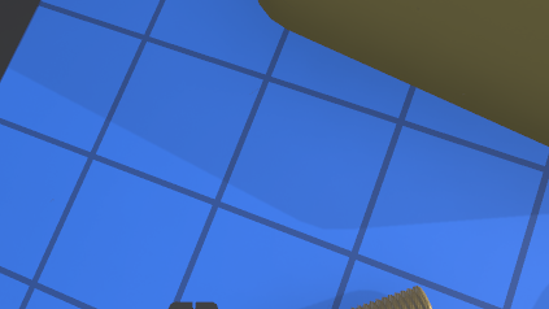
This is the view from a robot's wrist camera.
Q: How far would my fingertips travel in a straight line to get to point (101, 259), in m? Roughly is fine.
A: Close to 0.06 m.
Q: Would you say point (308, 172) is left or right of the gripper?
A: Looks like right.
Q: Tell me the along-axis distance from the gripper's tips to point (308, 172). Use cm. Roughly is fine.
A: 6 cm or so.
